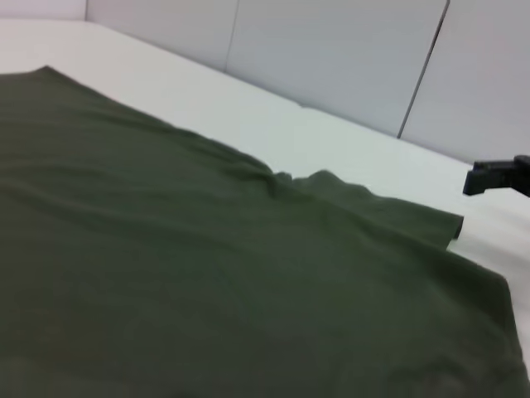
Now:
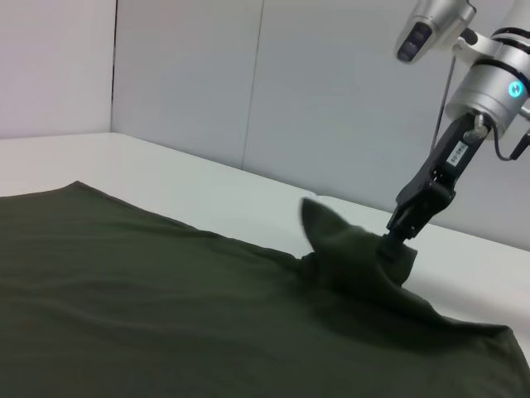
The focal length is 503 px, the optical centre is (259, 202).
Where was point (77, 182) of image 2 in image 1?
[47, 66]
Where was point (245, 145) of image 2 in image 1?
[230, 47]
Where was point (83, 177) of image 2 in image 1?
[53, 62]
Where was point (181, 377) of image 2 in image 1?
[148, 264]
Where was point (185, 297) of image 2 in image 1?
[156, 190]
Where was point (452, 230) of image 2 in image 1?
[432, 152]
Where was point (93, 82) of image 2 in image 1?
out of view
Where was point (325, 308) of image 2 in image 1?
[298, 212]
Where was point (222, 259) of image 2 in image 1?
[197, 158]
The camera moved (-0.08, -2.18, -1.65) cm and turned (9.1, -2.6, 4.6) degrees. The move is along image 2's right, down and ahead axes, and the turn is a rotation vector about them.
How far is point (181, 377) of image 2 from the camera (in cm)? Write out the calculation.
Same point in image 1: (148, 264)
Lens distortion: small
With the camera's turn undone = (148, 264) rotated by (-9.1, 2.6, -4.6) degrees = (177, 355)
Parallax in y = 355 - 377 = -22 px
Pixels from centre = 355 - 202 = 153 px
Depth = (focal length × move down - pixels from centre × move ahead) / parallax = (503 × (-2.18) - 153 × (-1.65)) / (-22) = (-1096.54 - (-252.45)) / (-22) = -844.09 / (-22) = 38.4 cm
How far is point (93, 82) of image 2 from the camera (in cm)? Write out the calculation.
Same point in image 1: out of view, so can't triangulate
Depth ≈ 115.6 cm
